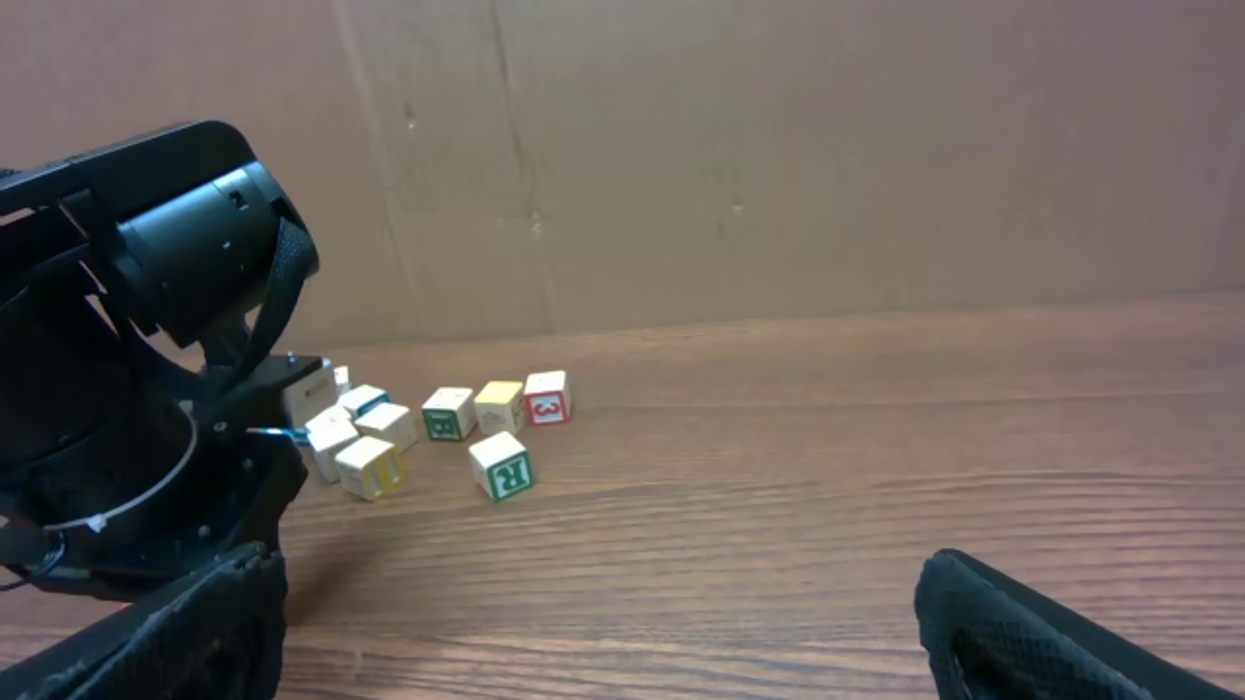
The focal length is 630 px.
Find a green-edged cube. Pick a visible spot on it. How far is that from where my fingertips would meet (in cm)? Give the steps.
Where the fingertips would meet: pixel (615, 578), depth ≈ 9.5 cm
Green-edged cube: pixel (504, 467), depth ≈ 40.7 cm
Forward = object depth - fingertip depth = 40.7 - 9.5 = 31.2 cm
Right of the fingertips ≈ -7.2 cm
Down from the fingertips ≈ 4.3 cm
Straight-line distance = √(forward² + right² + down²) = √(31.2² + (-7.2)² + 4.3²) = 32.3 cm
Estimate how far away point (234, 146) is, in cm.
22.7
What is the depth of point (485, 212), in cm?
60.4
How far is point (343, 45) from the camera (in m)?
0.558
